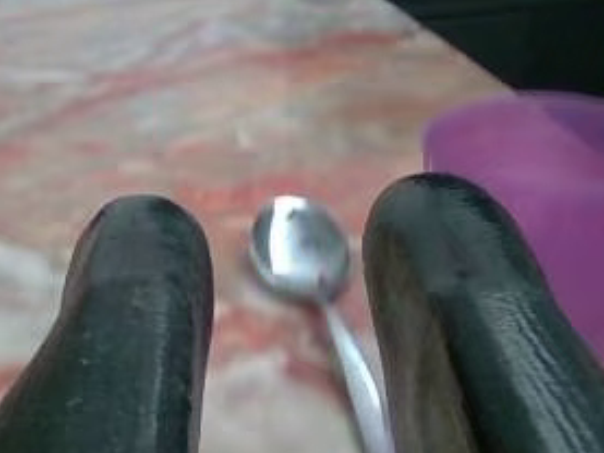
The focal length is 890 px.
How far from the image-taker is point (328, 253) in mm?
360

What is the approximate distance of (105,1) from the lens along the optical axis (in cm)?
84.6

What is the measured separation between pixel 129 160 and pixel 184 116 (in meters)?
0.07

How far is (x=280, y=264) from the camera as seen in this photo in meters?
0.35

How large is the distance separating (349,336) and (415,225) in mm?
230

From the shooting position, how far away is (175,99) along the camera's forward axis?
57.9 centimetres

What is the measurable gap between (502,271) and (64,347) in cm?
4.0

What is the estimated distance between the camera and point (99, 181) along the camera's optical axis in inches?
18.31

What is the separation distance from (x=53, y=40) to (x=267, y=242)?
453 mm

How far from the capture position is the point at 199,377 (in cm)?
7.4

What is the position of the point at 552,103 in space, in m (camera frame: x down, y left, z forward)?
(-0.043, -0.085, 0.306)

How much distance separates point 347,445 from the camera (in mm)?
280

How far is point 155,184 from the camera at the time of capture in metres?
0.46

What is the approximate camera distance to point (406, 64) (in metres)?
0.62

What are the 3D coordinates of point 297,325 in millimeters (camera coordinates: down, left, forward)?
(38, 3, 338)

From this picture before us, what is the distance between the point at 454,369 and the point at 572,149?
23.8 cm

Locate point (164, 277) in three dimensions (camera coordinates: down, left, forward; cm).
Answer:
(0.5, 1.3, 8.3)
